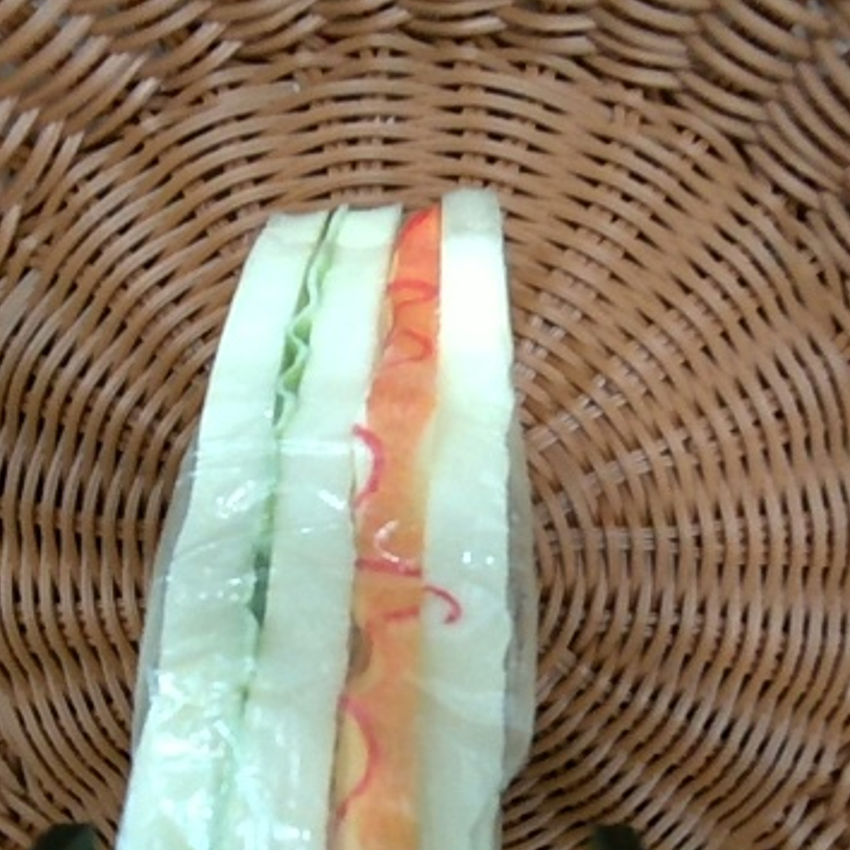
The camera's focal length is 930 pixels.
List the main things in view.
A sandwich, a woven basket, dark gripper tips
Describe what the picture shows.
A sandwich with white bread and green and orange fillings, in clear plastic wrap, lies in a brown woven basket, with two dark gripper tips at the bottom edge.
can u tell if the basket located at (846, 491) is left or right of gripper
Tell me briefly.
Right for the basket located at (846, 491).
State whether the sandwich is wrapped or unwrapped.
The sandwich is wrapped in clear plastic.
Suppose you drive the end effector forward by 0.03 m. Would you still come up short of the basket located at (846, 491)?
yes
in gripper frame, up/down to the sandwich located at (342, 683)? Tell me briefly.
Target offset 0.041 m up.
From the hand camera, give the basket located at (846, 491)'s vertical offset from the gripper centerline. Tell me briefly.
Should be 0.058 m up.
